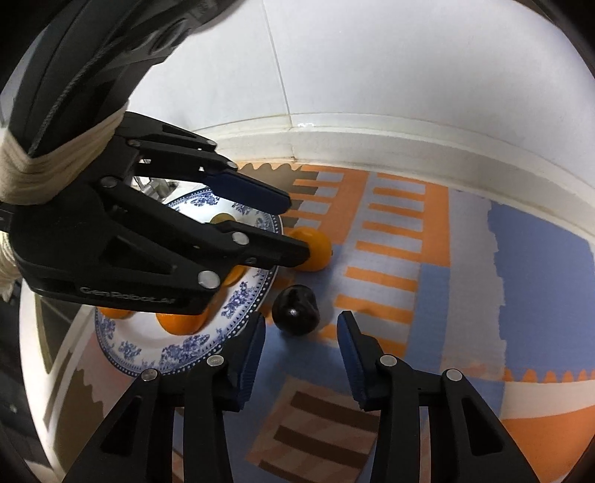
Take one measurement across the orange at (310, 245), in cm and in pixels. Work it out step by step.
Actual span ~ 3.1 cm
Opposite edges: (307, 226), (316, 271)
Span in pixels = sqrt((316 - 307)**2 + (271 - 226)**2) = 46 px
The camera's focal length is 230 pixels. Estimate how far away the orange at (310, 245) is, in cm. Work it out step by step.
Distance = focal length * actual span / span in pixels = 230 * 3.1 / 46 = 15.5 cm
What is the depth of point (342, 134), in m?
0.23
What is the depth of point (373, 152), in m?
0.23
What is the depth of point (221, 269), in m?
0.09
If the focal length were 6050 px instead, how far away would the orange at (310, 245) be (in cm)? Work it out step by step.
Distance = focal length * actual span / span in pixels = 6050 * 3.1 / 46 = 407.7 cm
